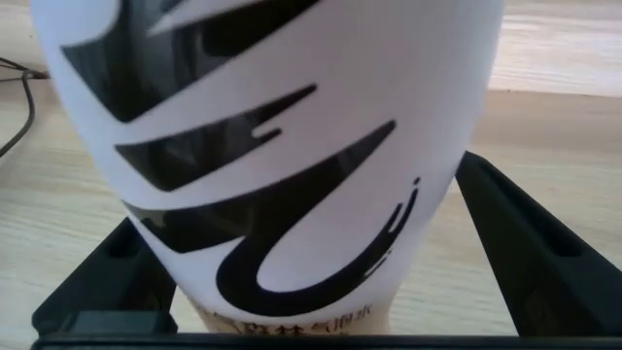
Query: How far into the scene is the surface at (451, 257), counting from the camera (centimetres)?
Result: 18.3
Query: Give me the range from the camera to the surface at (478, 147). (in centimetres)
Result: 26.9
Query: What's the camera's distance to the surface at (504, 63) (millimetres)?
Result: 327
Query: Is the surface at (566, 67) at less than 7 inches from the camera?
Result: no
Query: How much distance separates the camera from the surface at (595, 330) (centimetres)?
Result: 6.0
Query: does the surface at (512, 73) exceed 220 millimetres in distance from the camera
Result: yes
